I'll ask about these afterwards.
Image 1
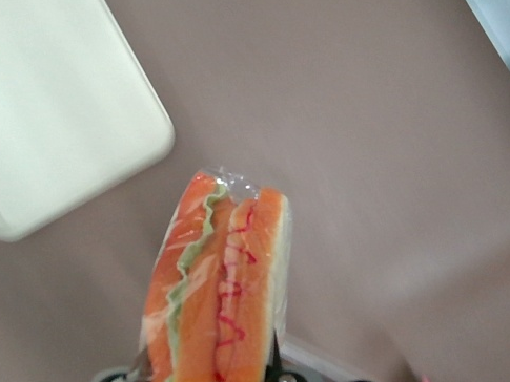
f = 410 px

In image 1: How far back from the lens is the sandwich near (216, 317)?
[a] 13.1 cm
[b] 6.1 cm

a

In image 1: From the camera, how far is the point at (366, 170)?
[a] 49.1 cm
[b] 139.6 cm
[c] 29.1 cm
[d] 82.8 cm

a

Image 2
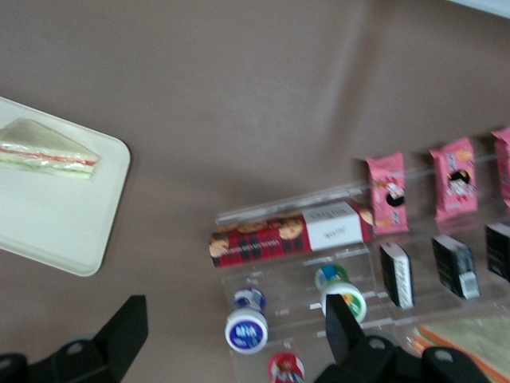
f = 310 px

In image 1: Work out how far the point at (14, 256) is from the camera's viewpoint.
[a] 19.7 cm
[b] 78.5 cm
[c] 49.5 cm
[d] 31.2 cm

c

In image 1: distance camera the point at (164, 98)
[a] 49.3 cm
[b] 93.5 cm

a

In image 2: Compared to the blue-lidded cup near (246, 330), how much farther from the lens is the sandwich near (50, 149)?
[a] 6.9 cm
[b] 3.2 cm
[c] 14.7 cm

c

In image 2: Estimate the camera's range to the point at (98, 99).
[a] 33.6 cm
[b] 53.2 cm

b

